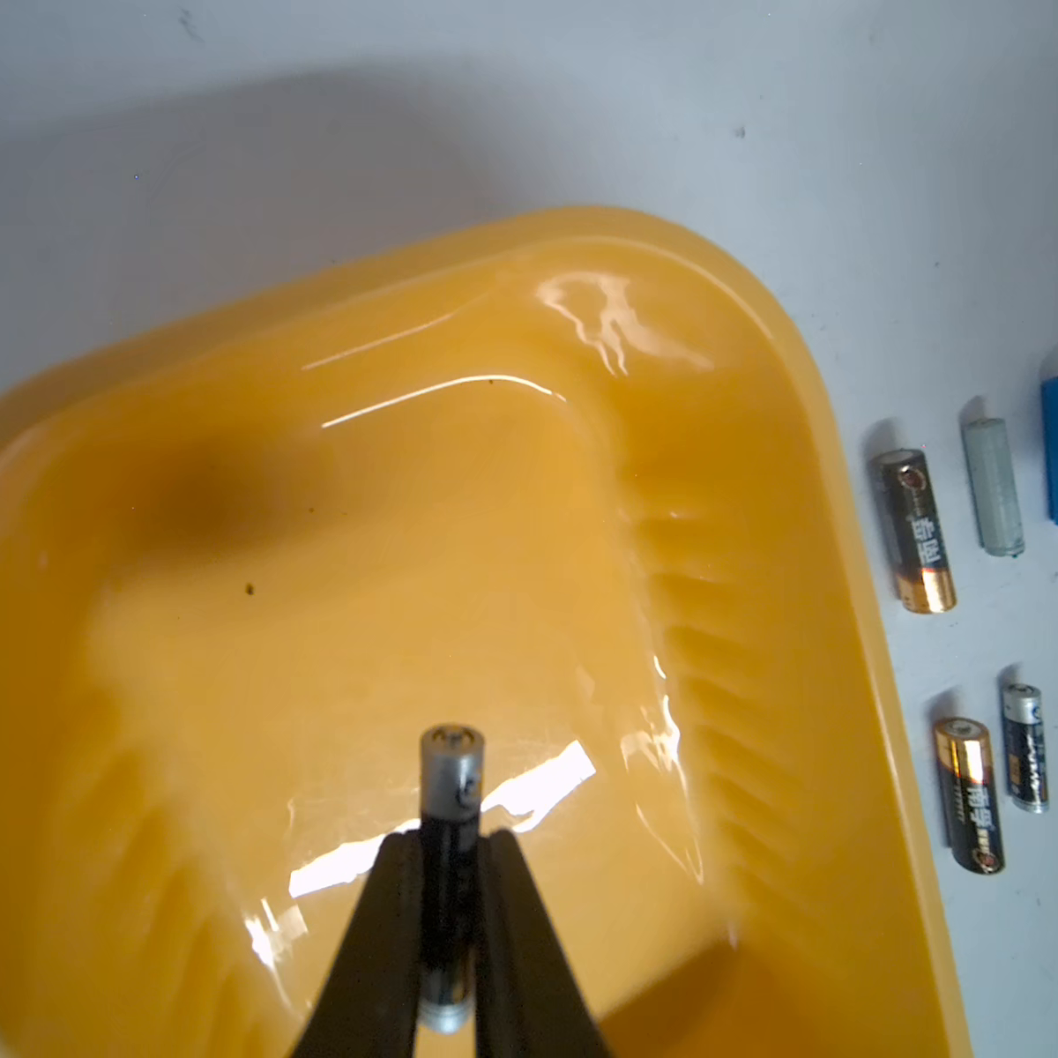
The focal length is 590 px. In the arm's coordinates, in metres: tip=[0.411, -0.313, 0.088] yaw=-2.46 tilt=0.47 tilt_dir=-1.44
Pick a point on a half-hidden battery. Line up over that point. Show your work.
Half-hidden battery: pixel (449, 773)
Where the gripper would land: (453, 854)
Offset right in the picture ≈ -0.003 m
Offset up in the picture ≈ 0.017 m
Picture right, in the arm's axes = (cos(yaw), sin(yaw)) = (cos(-2.46), sin(-2.46)) = (-0.777, -0.630)
Picture up, in the arm's axes = (-sin(yaw), cos(yaw)) = (0.630, -0.777)
Move = offset right × picture right + offset up × picture up = -0.003 × (-0.777, -0.630) + 0.017 × (0.630, -0.777) = (0.013, -0.011) m
Goal = tip + move = (0.411, -0.313) + (0.013, -0.011) = (0.424, -0.324) m
Distance to move = √(0.013² + (-0.011)²) = 0.017 m
Already lined up (within 0.02 m)? 0.017 < 0.02, so yes
